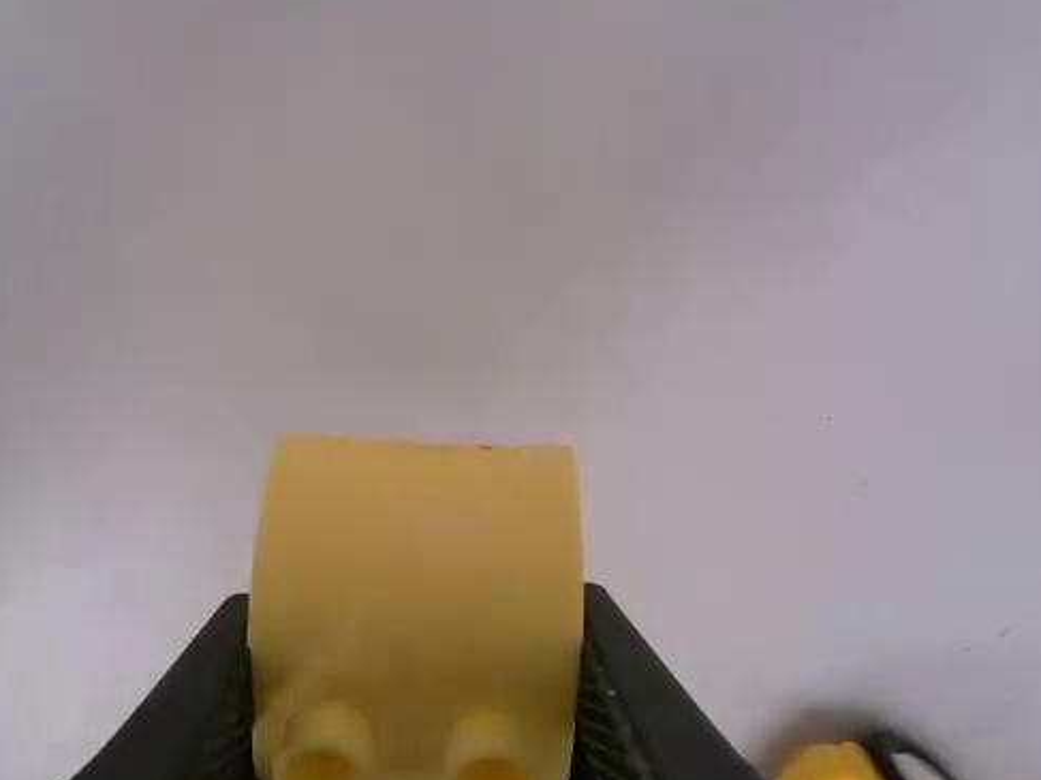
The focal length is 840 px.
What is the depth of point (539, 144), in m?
0.151
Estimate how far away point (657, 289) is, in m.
0.158
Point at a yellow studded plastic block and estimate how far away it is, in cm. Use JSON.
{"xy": [420, 569], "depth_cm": 8.0}
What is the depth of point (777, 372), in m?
0.161
